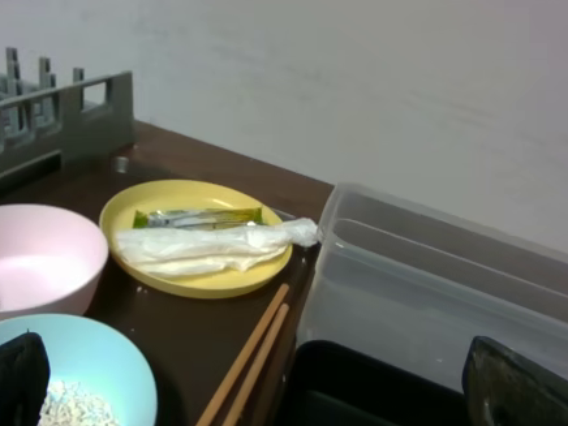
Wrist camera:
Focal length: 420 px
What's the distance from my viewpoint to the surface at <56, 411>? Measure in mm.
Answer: 226 mm.
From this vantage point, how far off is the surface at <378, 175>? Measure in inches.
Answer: It's roughly 24.1 in from the lens.
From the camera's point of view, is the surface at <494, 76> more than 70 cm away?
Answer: no
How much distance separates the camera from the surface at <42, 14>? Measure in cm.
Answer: Roughly 64.6 cm.
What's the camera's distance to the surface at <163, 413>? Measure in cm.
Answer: It's 25.6 cm away.
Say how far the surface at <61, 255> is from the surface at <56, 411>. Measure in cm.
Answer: approx 14.3 cm
